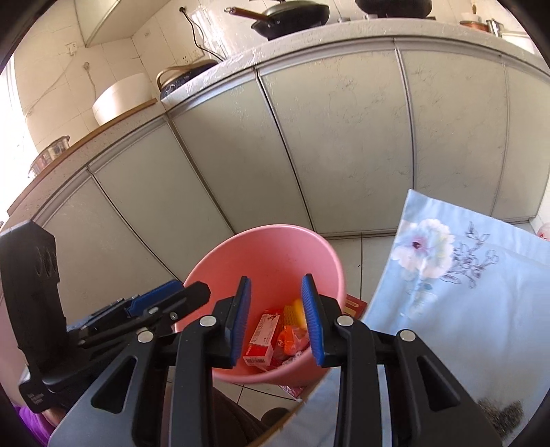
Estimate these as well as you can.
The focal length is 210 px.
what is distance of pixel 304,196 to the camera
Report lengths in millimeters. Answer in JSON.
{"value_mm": 748}
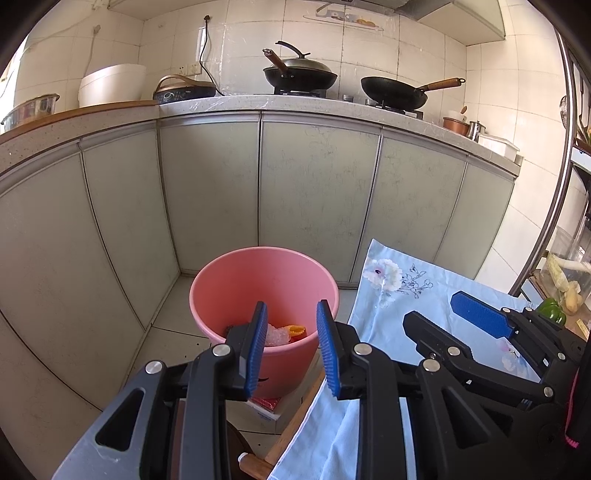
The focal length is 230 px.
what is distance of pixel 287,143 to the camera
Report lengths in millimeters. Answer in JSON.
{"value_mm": 672}
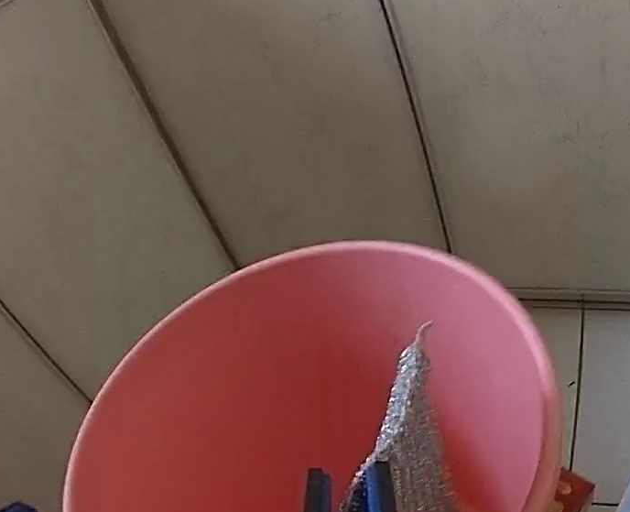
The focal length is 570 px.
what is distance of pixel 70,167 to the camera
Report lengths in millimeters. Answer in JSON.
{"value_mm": 669}
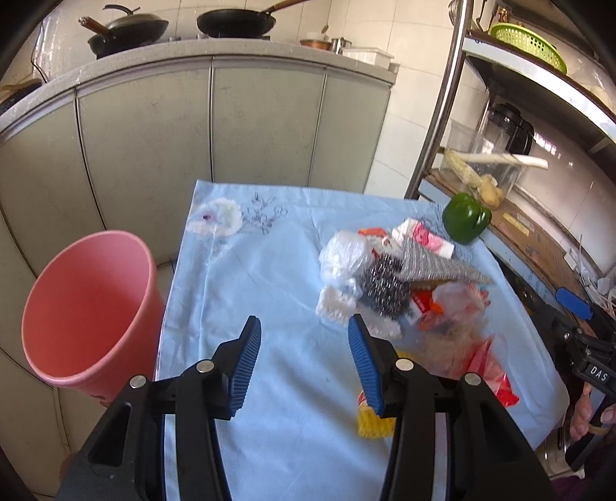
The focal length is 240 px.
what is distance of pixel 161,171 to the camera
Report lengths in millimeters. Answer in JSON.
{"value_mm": 573}
